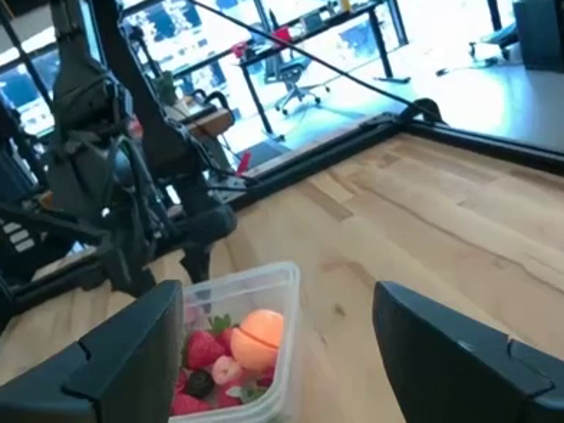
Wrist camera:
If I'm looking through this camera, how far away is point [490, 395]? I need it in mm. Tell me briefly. Looks like 67 mm.
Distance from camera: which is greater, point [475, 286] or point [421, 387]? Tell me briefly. point [475, 286]
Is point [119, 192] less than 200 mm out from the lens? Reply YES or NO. NO
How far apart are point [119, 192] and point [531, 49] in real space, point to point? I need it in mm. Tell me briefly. 4164 mm or so.
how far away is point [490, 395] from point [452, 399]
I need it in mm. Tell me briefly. About 10 mm.
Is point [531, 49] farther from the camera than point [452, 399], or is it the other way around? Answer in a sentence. Point [531, 49] lies farther out.
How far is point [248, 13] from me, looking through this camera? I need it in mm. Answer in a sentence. Its depth is about 3987 mm.
